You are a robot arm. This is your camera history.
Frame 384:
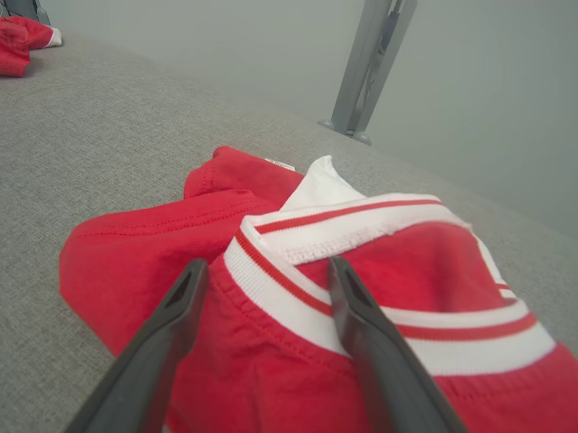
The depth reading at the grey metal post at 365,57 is 51.5 centimetres.
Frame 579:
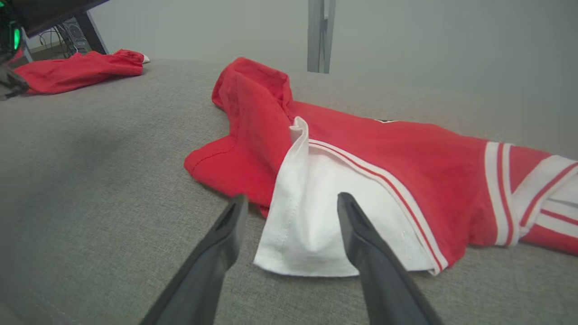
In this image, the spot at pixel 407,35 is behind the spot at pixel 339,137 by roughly 32.7 centimetres.
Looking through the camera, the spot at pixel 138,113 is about 29.5 centimetres away.
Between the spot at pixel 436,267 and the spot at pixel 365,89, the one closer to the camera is the spot at pixel 436,267.
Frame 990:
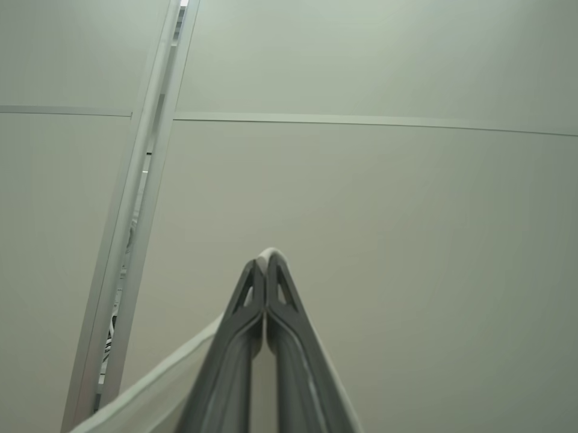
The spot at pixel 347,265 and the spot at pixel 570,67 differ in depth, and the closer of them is the spot at pixel 347,265.
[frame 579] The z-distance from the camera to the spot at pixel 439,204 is 16.0 centimetres.
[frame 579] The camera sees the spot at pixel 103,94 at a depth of 34.7 centimetres.
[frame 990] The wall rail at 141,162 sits 50.8 centimetres from the camera.
